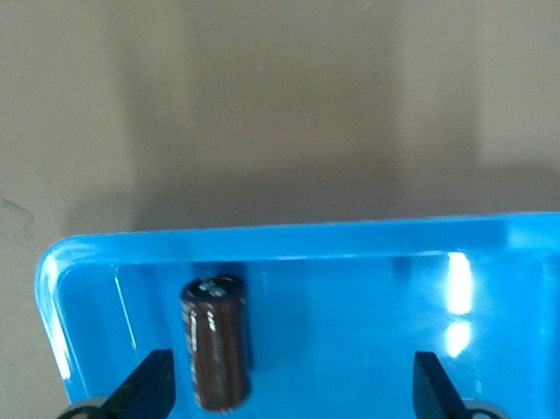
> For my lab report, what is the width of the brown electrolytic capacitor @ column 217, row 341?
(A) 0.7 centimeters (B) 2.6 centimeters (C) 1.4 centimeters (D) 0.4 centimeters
B
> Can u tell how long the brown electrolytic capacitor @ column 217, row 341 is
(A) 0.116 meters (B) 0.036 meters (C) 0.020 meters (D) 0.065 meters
D
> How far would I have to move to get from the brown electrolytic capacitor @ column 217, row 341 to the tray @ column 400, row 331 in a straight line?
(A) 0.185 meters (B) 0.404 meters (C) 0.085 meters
C
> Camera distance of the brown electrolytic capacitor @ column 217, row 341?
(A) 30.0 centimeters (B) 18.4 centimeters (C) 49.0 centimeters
B
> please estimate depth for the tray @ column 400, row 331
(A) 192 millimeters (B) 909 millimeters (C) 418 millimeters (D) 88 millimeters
A
